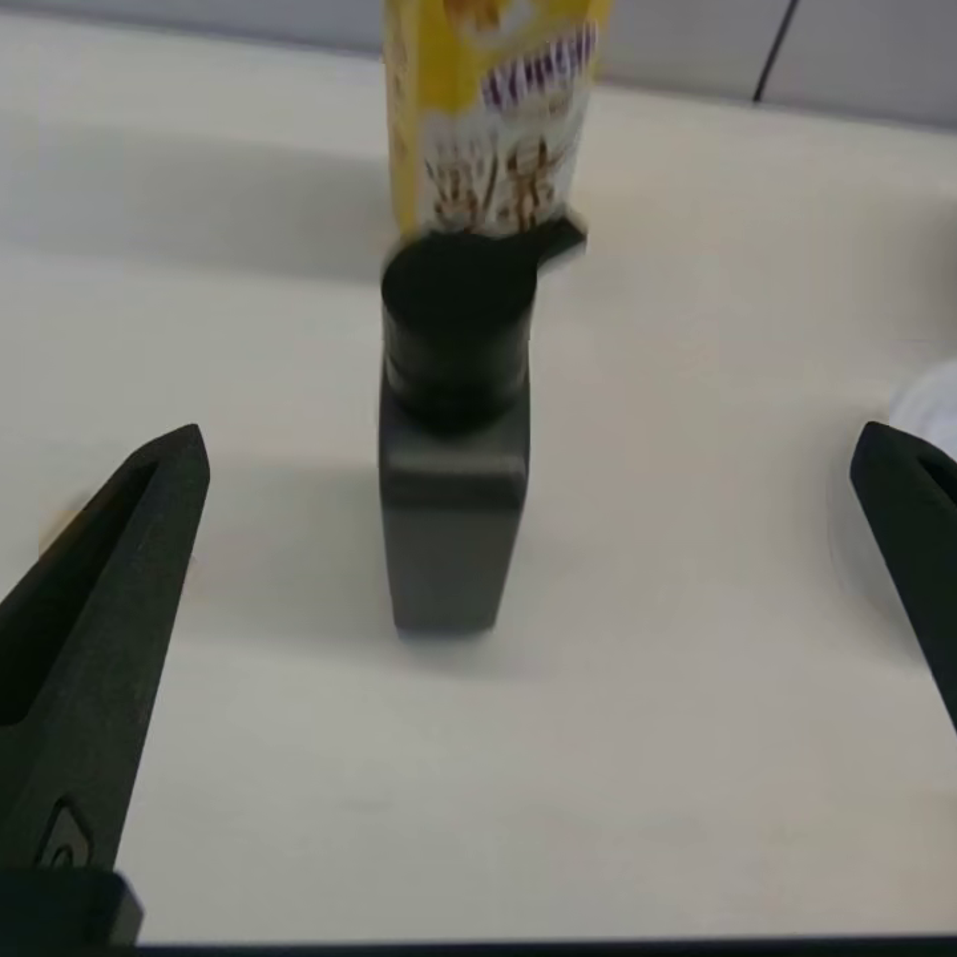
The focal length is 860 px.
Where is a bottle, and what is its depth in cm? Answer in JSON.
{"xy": [460, 277], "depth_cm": 18.2}
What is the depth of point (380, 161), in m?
0.40
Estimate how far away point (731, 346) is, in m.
0.35
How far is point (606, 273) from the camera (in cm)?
36.8
